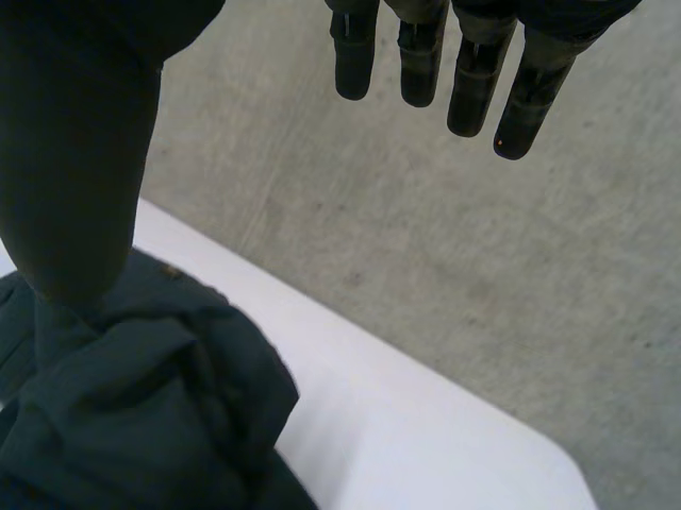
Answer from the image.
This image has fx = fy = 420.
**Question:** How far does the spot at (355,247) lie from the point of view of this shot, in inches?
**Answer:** 27.8

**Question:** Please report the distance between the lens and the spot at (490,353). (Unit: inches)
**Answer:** 26.7

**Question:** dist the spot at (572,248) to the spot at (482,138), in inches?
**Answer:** 8.3

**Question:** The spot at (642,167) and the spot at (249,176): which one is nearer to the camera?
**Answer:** spot at (642,167)

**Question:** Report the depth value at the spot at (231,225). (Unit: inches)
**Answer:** 29.9

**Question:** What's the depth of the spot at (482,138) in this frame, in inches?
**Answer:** 24.7

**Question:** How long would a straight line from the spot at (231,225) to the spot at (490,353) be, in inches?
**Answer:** 19.5

